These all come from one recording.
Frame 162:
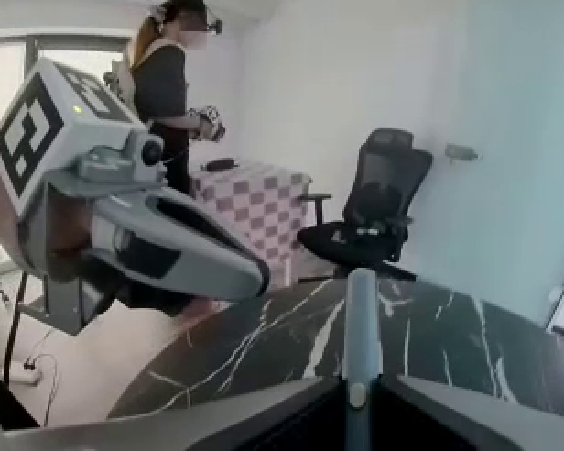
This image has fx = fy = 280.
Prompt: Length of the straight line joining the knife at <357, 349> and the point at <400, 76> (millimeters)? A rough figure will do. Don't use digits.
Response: One thousand nine hundred twenty-four millimetres

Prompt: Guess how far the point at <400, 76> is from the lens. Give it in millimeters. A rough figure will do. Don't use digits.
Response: One thousand five hundred sixty-nine millimetres

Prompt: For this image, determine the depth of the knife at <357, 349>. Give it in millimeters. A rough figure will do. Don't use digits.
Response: One hundred eight millimetres

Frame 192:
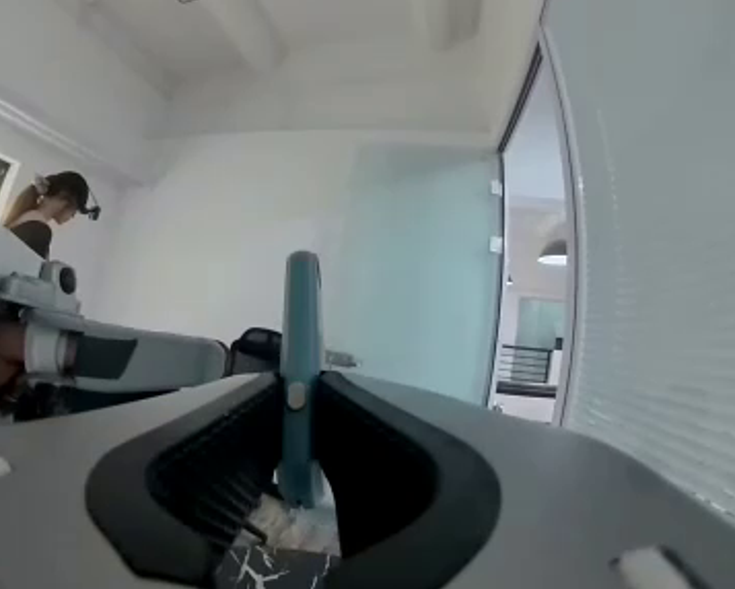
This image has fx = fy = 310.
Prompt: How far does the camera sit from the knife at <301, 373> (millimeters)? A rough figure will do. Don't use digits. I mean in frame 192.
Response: One hundred fifteen millimetres

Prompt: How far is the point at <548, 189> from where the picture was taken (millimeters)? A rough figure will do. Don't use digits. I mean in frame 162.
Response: One thousand nineteen millimetres

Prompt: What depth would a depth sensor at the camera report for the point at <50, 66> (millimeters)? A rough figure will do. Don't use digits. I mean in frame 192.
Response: One thousand one hundred seventy-one millimetres

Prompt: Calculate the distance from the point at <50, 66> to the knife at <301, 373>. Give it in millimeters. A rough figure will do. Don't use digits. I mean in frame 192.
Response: Three thousand eighty-eight millimetres

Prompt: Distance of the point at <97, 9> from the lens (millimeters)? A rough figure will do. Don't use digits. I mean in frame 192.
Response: One thousand two hundred ninety-five millimetres

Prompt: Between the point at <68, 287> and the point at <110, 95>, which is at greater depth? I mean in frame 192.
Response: The point at <110, 95>

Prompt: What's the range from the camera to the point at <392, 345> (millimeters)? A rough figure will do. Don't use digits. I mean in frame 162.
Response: Four hundred nineteen millimetres

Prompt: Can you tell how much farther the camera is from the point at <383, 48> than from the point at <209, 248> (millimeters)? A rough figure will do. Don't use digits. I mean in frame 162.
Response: One thousand four hundred fifty-nine millimetres

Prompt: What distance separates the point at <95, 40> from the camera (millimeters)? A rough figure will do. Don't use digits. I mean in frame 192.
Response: One thousand four hundred thirty-five millimetres

